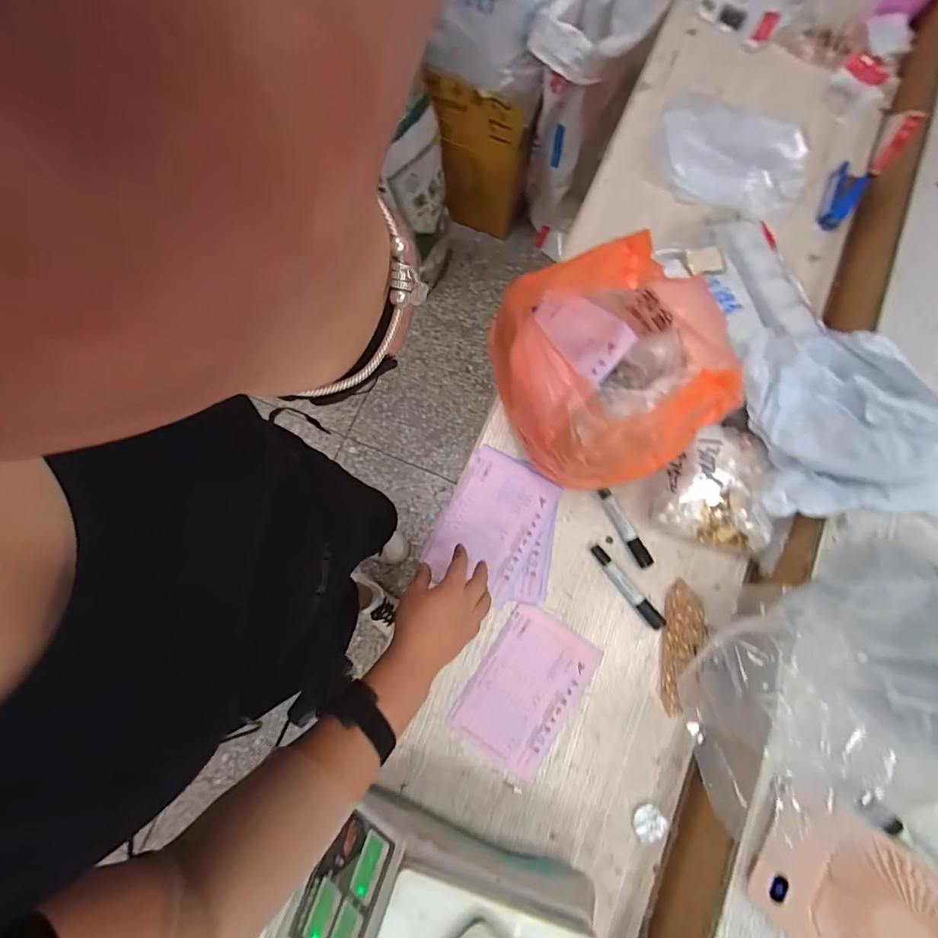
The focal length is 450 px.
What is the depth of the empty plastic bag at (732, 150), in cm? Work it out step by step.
Edge pixels: (658, 136), (806, 179)
Actual size across the view ≈ 26.0 cm
Size in the image = √((806 - 658)² + (179 - 136)²) = 154 px
Depth = focal length · actual size / size in the image = 450 · 26.0 / 154 = 76.0 cm
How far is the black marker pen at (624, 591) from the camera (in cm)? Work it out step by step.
Edge pixels: (589, 548), (662, 628)
Actual size across the view ≈ 15.1 cm
Size in the image = √((662 - 589)² + (628 - 548)²) = 108 px
Depth = focal length · actual size / size in the image = 450 · 15.1 / 108 = 62.9 cm
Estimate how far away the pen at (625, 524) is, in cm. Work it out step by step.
Edge pixels: (599, 490), (648, 567)
Actual size across the view ≈ 13.1 cm
Size in the image = √((648 - 599)² + (567 - 490)²) = 91 px
Depth = focal length · actual size / size in the image = 450 · 13.1 / 91 = 64.8 cm
